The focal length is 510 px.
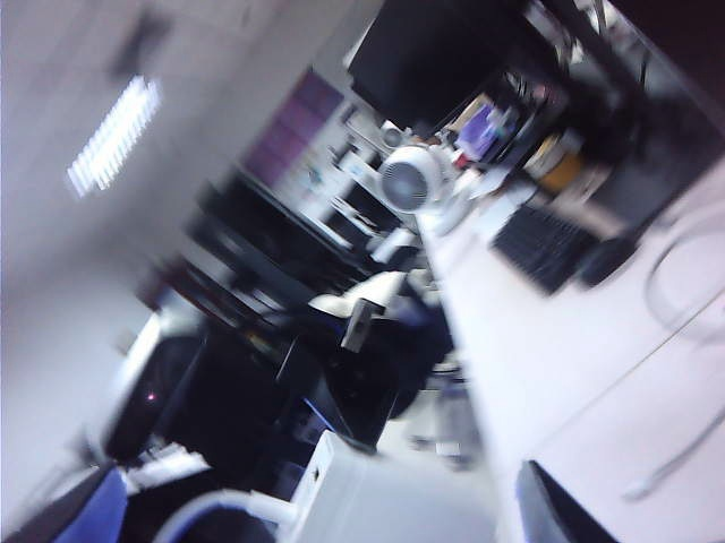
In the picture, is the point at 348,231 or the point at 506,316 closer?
the point at 506,316

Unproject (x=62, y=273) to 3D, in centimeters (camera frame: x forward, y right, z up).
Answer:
(485.5, -287.1, -3.2)

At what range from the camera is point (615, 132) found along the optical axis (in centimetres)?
115.5

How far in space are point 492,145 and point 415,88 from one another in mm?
280

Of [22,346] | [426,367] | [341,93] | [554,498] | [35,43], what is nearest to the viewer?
[554,498]

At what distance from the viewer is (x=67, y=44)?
2.813m

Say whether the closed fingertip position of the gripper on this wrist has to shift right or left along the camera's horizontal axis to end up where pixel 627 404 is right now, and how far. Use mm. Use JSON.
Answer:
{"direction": "right", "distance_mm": 319}

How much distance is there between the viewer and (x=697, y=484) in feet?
1.593

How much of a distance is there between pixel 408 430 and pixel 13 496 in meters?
3.095

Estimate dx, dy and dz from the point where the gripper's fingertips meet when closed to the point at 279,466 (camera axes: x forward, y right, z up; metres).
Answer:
(0.179, -0.039, -0.067)

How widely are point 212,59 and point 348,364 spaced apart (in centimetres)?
500.6

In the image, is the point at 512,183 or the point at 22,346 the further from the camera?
the point at 22,346

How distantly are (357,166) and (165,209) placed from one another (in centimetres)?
242.7

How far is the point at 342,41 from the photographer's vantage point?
549.9 cm

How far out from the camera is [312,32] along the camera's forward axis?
5.463 meters

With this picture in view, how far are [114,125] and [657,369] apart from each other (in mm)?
4191

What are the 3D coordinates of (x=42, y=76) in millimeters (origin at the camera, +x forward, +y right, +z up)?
(2810, -1779, 1055)

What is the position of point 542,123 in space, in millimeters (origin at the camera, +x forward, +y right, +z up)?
(1243, 415, 351)

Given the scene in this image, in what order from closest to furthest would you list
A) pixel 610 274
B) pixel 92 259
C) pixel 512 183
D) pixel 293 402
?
1. pixel 293 402
2. pixel 610 274
3. pixel 512 183
4. pixel 92 259

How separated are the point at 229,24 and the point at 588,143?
13.484 ft

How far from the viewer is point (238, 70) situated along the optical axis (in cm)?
544.1

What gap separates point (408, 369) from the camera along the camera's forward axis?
79.94 inches

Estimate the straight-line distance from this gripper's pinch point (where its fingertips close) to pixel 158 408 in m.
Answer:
0.192

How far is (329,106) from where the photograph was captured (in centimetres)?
561.3

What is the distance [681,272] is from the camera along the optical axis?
707 millimetres

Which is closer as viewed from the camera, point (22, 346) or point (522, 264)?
point (522, 264)

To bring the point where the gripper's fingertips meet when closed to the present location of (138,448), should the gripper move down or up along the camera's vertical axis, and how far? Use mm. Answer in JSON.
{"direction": "down", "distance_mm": 49}
